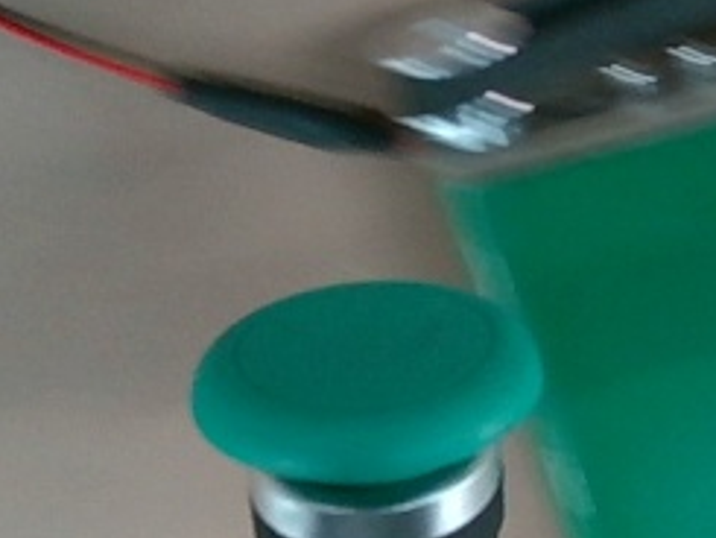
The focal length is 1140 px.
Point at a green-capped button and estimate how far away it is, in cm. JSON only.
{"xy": [387, 378], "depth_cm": 13.1}
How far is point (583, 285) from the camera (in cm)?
24.5
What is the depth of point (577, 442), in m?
0.268
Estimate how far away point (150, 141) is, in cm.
29.8
